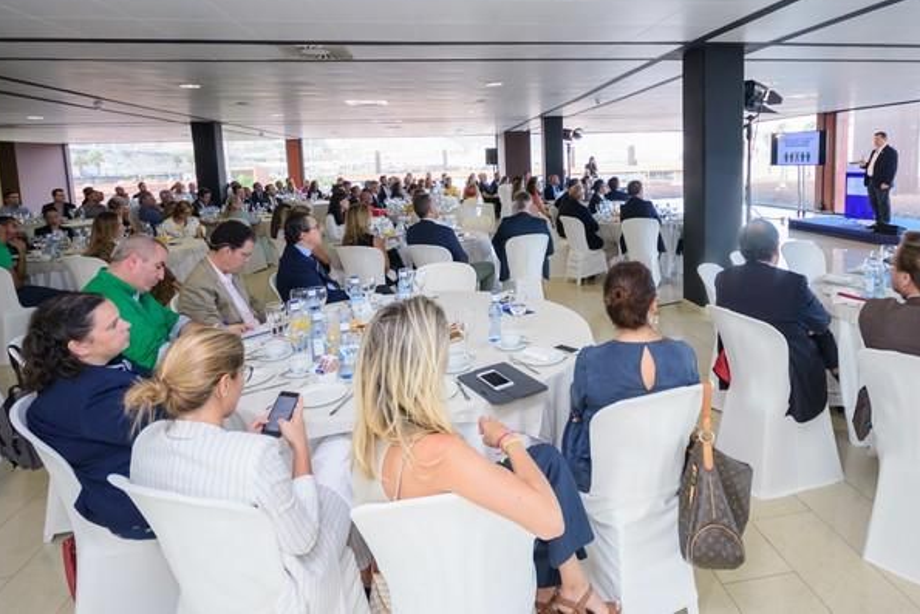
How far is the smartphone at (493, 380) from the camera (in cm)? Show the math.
Opposite edges: (477, 376), (513, 384)
Actual span across the line of sight ≈ 14.4 cm
Apparent span = √((513 - 477)² + (384 - 376)²) = 37 px
Focal length ≈ 580 px
Depth = focal length × actual span / apparent span = 580 × 14.4 / 37 = 225.7 cm
